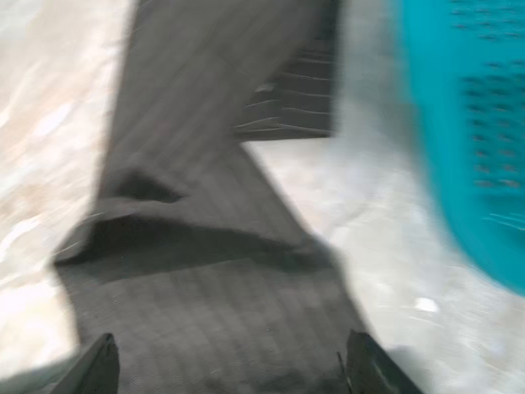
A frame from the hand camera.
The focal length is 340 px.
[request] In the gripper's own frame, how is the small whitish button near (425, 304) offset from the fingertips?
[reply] 4.6in to the right, then 2.8in down, then 3.0in forward
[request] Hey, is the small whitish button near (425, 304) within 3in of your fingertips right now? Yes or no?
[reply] no
